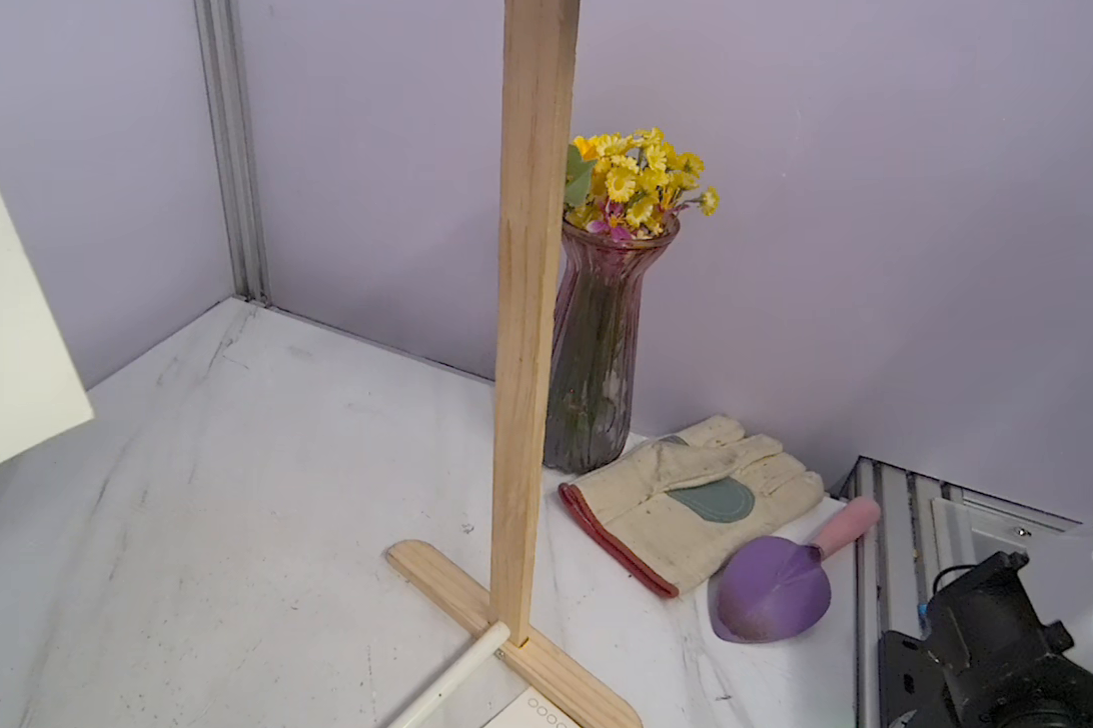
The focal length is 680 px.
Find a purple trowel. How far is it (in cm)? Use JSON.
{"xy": [771, 595], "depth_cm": 51.0}
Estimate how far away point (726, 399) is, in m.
0.699
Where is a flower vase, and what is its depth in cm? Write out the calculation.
Position in the image: (598, 303)
Opposite edges: (597, 467), (619, 241)
Apparent size = sqrt((619 - 597)^2 + (467 - 241)^2) = 227 px
Real size ≈ 19.7 cm
Depth = focal length * real size / apparent size = 680 * 19.7 / 227 = 59.0 cm
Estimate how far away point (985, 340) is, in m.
0.575
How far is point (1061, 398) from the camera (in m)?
0.575
